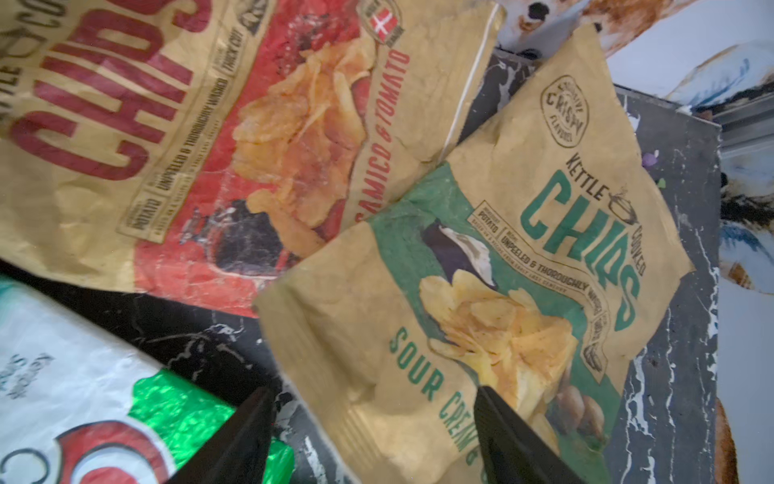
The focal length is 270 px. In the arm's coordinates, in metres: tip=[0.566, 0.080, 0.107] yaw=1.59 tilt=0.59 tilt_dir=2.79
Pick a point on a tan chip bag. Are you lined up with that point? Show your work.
Tan chip bag: at (506, 283)
Spot straight below the gripper: (351, 349)
Gap right in the image ≈ 0.087 m
Gap up in the image ≈ 0.036 m
Image right, in the arm's axes = (cos(yaw), sin(yaw)) = (cos(1.59), sin(1.59)) = (-0.019, 1.000)
Image up, in the arm's axes = (-sin(yaw), cos(yaw)) = (-1.000, -0.019)
Move = gap right × image right + gap up × image up = 0.087 × (-0.019, 1.000) + 0.036 × (-1.000, -0.019) = (-0.038, 0.086) m
New position = tip + move = (0.566, 0.080) + (-0.038, 0.086) = (0.528, 0.166) m
Distance to move = √((-0.038)² + 0.086²) = 0.094 m
Lined up (within 0.02 m)? 0.094 ≥ 0.02, so no
